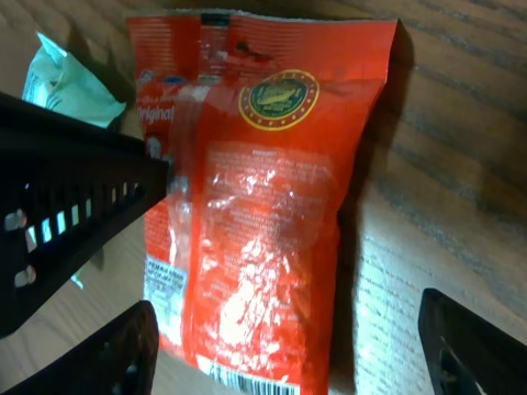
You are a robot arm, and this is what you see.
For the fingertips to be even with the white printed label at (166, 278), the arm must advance 5.1 centimeters.
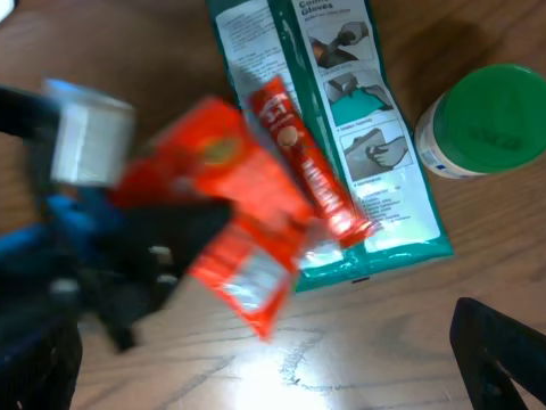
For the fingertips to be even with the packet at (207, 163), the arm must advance 16.1 centimeters.
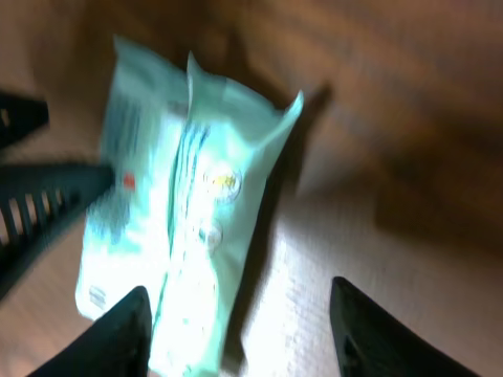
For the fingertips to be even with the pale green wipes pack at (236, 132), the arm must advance 3.2 centimeters.
